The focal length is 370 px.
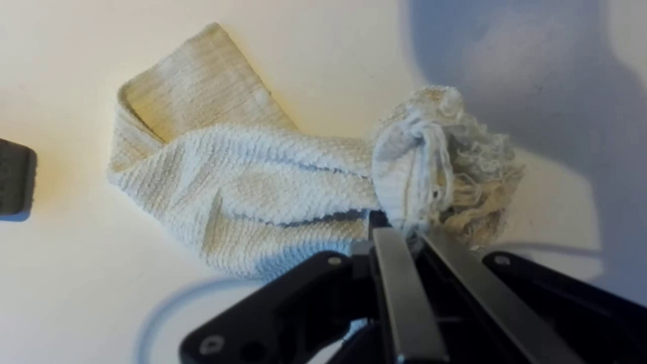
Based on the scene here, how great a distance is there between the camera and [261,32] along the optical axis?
0.953ft

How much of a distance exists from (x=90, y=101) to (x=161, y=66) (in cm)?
5.8

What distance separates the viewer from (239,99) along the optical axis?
0.925ft

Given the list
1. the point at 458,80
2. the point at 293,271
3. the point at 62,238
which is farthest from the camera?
the point at 458,80

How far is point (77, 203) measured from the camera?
0.892 ft

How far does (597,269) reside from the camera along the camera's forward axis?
318 mm

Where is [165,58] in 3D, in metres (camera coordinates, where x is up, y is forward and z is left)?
(0.094, 0.277, 0.120)

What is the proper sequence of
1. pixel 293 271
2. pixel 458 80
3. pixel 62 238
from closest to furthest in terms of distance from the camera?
1. pixel 293 271
2. pixel 62 238
3. pixel 458 80

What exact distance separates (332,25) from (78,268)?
10.49 inches

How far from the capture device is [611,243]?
321mm

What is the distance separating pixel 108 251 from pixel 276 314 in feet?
0.772

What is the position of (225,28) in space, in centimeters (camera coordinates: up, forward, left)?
(12.1, 28.8, 7.8)

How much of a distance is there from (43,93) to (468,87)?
32.8 cm

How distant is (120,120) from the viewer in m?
0.262

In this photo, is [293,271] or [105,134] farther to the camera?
[105,134]

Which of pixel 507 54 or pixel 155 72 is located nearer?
pixel 155 72

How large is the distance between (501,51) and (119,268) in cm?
35.1

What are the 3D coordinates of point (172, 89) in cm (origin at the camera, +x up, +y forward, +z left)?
(7.0, 27.6, 11.4)

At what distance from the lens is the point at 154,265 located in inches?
10.91

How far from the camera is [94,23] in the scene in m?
0.276

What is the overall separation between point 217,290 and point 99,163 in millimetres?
129

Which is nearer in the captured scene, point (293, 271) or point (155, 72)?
point (293, 271)

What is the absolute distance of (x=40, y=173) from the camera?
0.269 m
